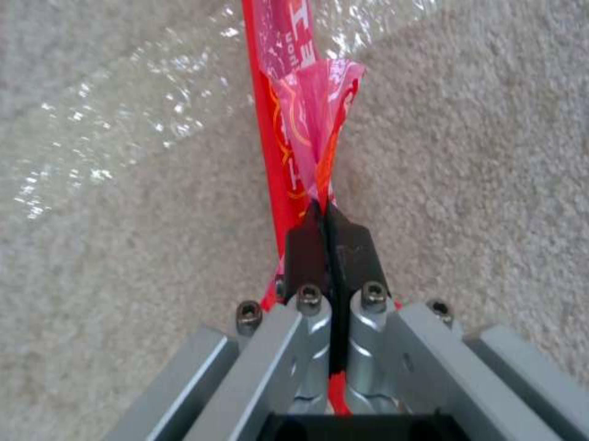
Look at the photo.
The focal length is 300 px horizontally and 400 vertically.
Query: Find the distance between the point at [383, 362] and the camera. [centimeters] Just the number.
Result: 8.8
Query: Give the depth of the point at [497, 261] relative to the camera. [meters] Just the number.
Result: 0.142
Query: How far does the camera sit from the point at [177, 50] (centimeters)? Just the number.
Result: 14.8
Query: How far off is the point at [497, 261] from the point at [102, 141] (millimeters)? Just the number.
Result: 202
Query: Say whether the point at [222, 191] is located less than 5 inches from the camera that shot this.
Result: No
